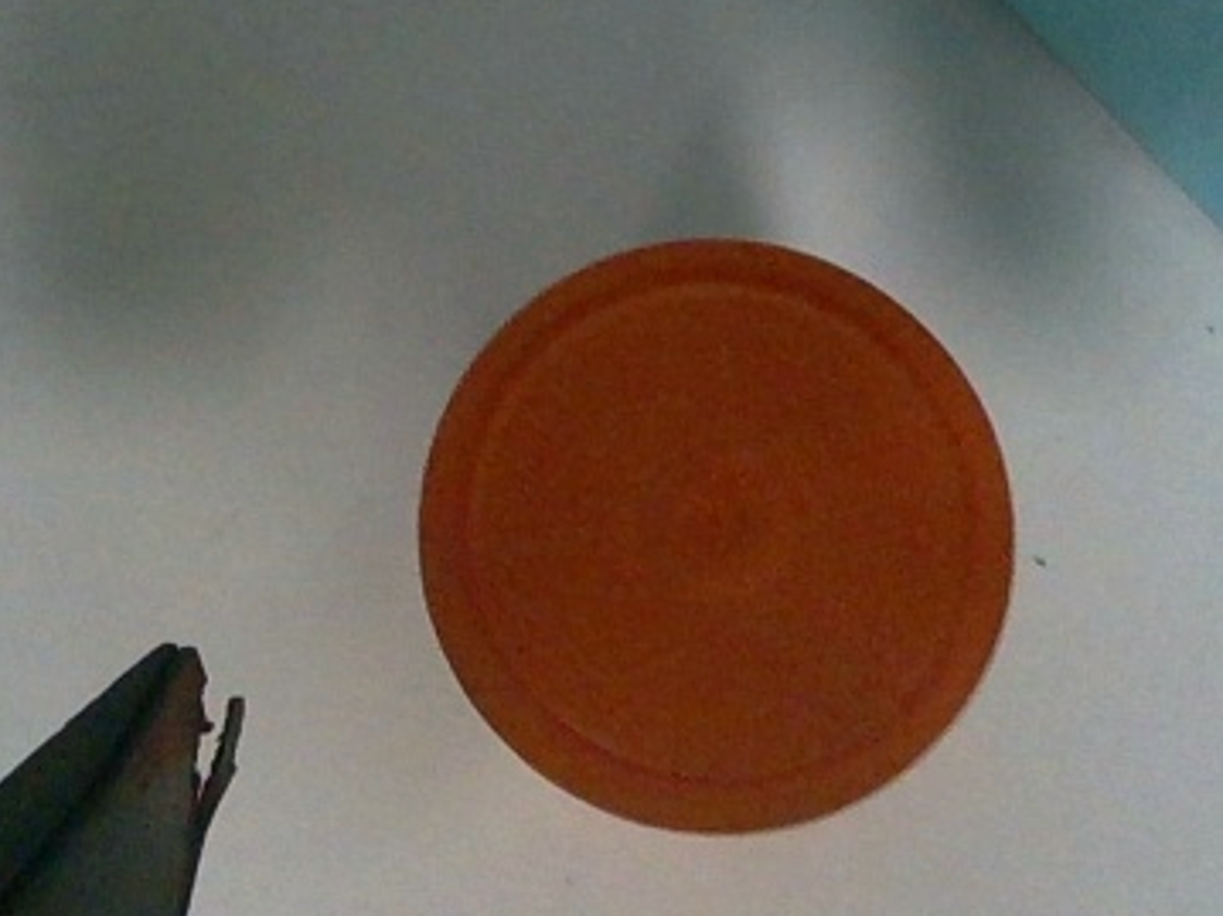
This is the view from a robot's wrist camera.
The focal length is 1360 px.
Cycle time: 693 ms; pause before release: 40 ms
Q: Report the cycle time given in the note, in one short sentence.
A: The cycle time is 693 ms.
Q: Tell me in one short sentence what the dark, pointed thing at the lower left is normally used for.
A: It looks like part of the gripper, which is normally used for grasping and holding objects.
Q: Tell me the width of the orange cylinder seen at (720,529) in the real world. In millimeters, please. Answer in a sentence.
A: A gripper closing on the orange cylinder seen at (720,529) needs an opening of about 45 mm.
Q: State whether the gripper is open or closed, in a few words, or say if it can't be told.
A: Can't tell; only one jaw tip is clearly visible.
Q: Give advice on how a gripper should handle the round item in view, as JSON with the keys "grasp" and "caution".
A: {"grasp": "Close the jaws on opposite sides of its rim", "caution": "Grip gently and keep it level while lifting"}
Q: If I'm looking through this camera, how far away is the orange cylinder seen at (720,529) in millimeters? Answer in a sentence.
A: Measured from the camera, the orange cylinder seen at (720,529) is 103 mm away.
